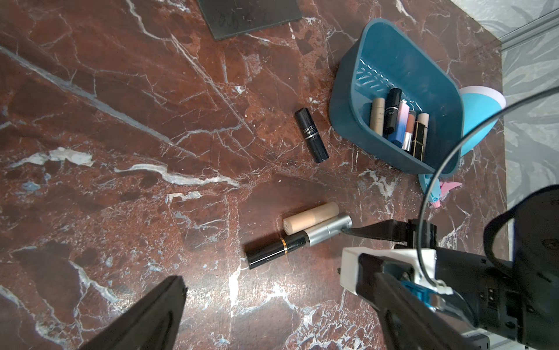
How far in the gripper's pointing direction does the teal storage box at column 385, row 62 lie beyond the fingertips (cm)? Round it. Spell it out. thirty-one centimetres
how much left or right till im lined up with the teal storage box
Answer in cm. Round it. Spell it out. eighteen centimetres to the right
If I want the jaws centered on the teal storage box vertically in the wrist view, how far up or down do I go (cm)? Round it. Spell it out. ten centimetres up
